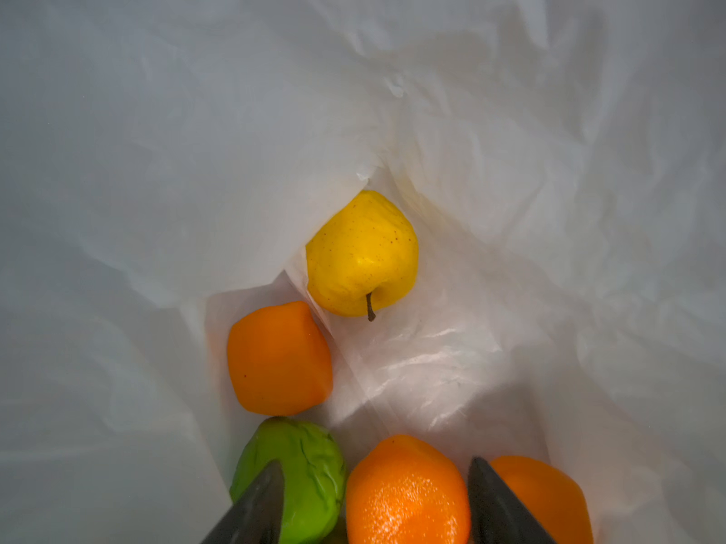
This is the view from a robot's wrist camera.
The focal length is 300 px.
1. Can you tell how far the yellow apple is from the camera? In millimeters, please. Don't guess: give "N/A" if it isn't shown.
175 millimeters.
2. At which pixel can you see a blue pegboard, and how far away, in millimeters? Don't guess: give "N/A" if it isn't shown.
N/A
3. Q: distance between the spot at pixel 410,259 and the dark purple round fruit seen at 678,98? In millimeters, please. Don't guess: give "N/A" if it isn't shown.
N/A
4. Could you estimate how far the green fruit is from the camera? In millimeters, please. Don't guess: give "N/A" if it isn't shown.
168 millimeters.
